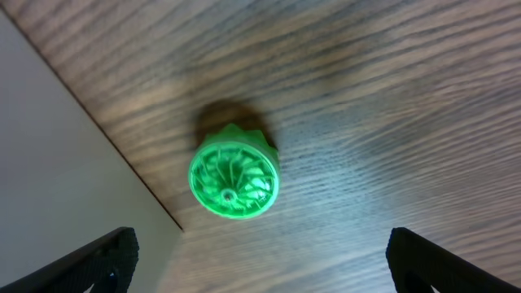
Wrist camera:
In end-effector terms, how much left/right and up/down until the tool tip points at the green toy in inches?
0.5 in to the left, 0.0 in up
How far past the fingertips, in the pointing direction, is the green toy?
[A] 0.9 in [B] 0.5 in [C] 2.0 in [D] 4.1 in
C
